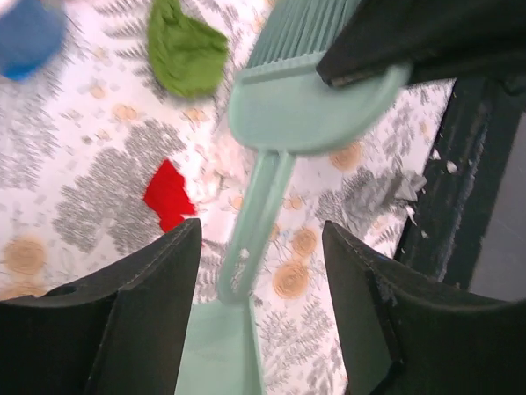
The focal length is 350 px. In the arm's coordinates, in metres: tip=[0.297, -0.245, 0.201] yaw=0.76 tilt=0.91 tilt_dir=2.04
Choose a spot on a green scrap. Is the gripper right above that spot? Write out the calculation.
Green scrap: pixel (188, 51)
Going straight down, the gripper lands at: (242, 220)
Error right in the picture ≈ -0.010 m
Error up in the picture ≈ 0.133 m
Picture right, in the arm's axes = (cos(yaw), sin(yaw)) = (cos(0.76), sin(0.76)) = (0.725, 0.689)
Picture up, in the arm's axes = (-sin(yaw), cos(yaw)) = (-0.689, 0.725)
Move = error right × picture right + error up × picture up = -0.010 × (0.725, 0.689) + 0.133 × (-0.689, 0.725) = (-0.099, 0.090) m
Goal = tip + move = (0.297, -0.245) + (-0.099, 0.090) = (0.198, -0.155) m
Distance to move = √((-0.099)² + 0.090²) = 0.134 m
Lined up (within 0.02 m)? 0.134 ≥ 0.02, so no
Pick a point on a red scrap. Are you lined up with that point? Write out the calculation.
Red scrap: pixel (164, 196)
Going straight down, the gripper lands at: (242, 220)
Error right in the picture ≈ -0.029 m
Error up in the picture ≈ 0.006 m
Picture right, in the arm's axes = (cos(yaw), sin(yaw)) = (cos(0.76), sin(0.76)) = (0.725, 0.689)
Picture up, in the arm's axes = (-sin(yaw), cos(yaw)) = (-0.689, 0.725)
Move = error right × picture right + error up × picture up = -0.029 × (0.725, 0.689) + 0.006 × (-0.689, 0.725) = (-0.025, -0.016) m
Goal = tip + move = (0.297, -0.245) + (-0.025, -0.016) = (0.272, -0.261) m
Distance to move = √((-0.025)² + (-0.016)²) = 0.030 m
Lined up (within 0.02 m)? 0.030 ≥ 0.02, so no
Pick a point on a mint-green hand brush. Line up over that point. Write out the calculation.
Mint-green hand brush: pixel (286, 115)
Going straight down, the gripper lands at: (242, 220)
Error right in the picture ≈ 0.021 m
Error up in the picture ≈ 0.054 m
Picture right, in the arm's axes = (cos(yaw), sin(yaw)) = (cos(0.76), sin(0.76)) = (0.725, 0.689)
Picture up, in the arm's axes = (-sin(yaw), cos(yaw)) = (-0.689, 0.725)
Move = error right × picture right + error up × picture up = 0.021 × (0.725, 0.689) + 0.054 × (-0.689, 0.725) = (-0.022, 0.054) m
Goal = tip + move = (0.297, -0.245) + (-0.022, 0.054) = (0.275, -0.191) m
Distance to move = √((-0.022)² + 0.054²) = 0.058 m
Lined up already (within 0.02 m)? 0.058 ≥ 0.02, so no
